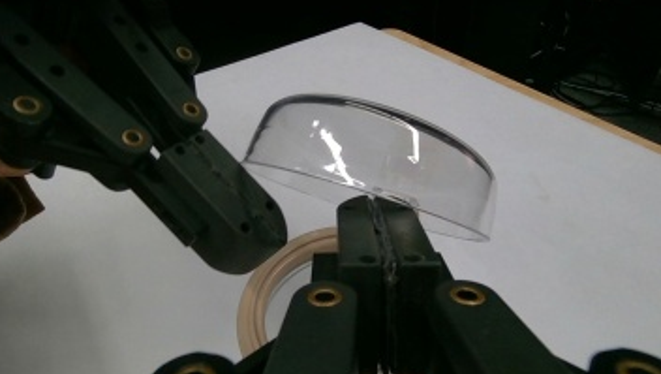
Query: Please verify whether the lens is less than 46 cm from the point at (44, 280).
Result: Yes
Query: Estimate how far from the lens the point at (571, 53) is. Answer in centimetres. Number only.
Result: 167.1
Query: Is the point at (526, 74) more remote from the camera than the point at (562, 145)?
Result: Yes
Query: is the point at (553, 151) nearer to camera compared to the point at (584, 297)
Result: No
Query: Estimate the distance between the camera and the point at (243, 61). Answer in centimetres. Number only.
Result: 50.1
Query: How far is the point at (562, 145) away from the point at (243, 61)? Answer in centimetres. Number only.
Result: 36.1
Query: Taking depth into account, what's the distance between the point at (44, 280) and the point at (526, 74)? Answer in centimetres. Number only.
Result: 173.9
